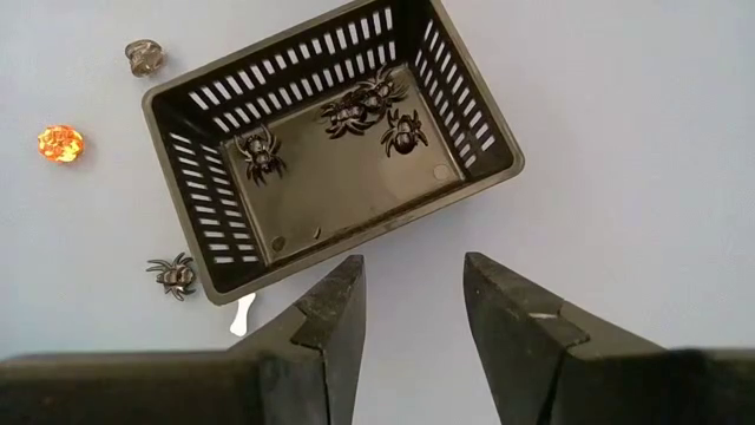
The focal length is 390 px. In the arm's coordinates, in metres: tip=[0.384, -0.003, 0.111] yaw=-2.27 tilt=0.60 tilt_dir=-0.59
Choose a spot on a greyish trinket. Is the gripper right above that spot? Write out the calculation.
Greyish trinket: at (145, 54)
Spot straight below the gripper: (409, 290)
Error right in the image ≈ -0.163 m
Error up in the image ≈ 0.146 m
Image right, in the arm's axes = (cos(yaw), sin(yaw)) = (cos(-2.27), sin(-2.27)) = (-0.644, -0.765)
Image up, in the arm's axes = (-sin(yaw), cos(yaw)) = (0.765, -0.644)
Move = error right × image right + error up × image up = -0.163 × (-0.644, -0.765) + 0.146 × (0.765, -0.644) = (0.217, 0.031) m
Goal = tip + move = (0.384, -0.003) + (0.217, 0.031) = (0.601, 0.028) m
Distance to move = √(0.217² + 0.031²) = 0.219 m
Lined up (within 0.02 m)? 0.219 ≥ 0.02, so no
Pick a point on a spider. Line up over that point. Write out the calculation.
Spider: at (402, 137)
Spot straight below the gripper: (409, 290)
Error right in the image ≈ -0.002 m
Error up in the image ≈ 0.090 m
Image right, in the arm's axes = (cos(yaw), sin(yaw)) = (cos(-2.27), sin(-2.27)) = (-0.644, -0.765)
Image up, in the arm's axes = (-sin(yaw), cos(yaw)) = (0.765, -0.644)
Move = error right × image right + error up × image up = -0.002 × (-0.644, -0.765) + 0.090 × (0.765, -0.644) = (0.070, -0.056) m
Goal = tip + move = (0.384, -0.003) + (0.070, -0.056) = (0.454, -0.059) m
Distance to move = √(0.070² + (-0.056)²) = 0.090 m
Lined up before the move (within 0.02 m)? 0.090 ≥ 0.02, so no
